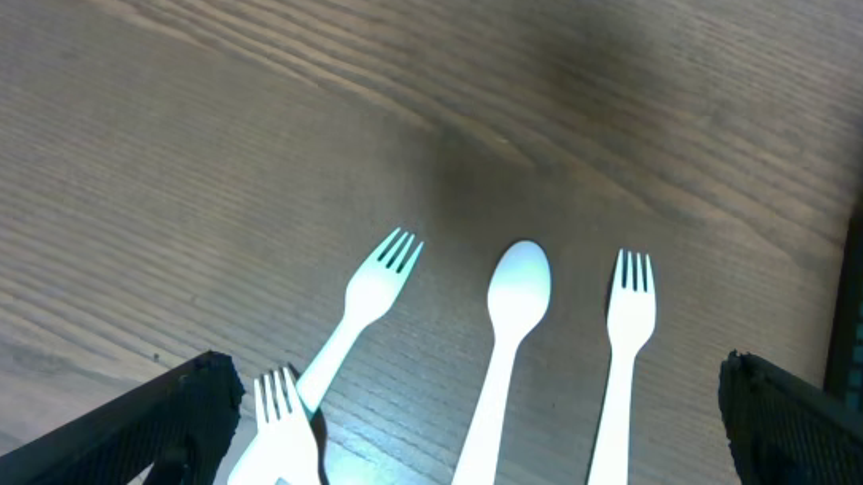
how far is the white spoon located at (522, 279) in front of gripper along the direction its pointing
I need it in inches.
The white spoon located at (522, 279) is 6.5 in ahead.

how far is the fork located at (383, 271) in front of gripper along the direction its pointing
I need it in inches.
The fork located at (383, 271) is 6.4 in ahead.

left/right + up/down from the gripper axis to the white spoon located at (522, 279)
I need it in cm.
The alignment correction needed for the white spoon located at (522, 279) in the end effector's frame is 2.6 cm right and 9.1 cm down.

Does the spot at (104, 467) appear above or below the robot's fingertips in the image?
The spot at (104, 467) appears below the robot's fingertips in the image.

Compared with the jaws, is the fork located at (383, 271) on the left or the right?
Should be left.

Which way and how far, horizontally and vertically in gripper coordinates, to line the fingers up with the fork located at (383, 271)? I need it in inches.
To line the gripper up with the fork located at (383, 271) in its own frame, it should move 1.9 in left and 3.3 in down.

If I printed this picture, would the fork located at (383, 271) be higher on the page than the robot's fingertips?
Yes.

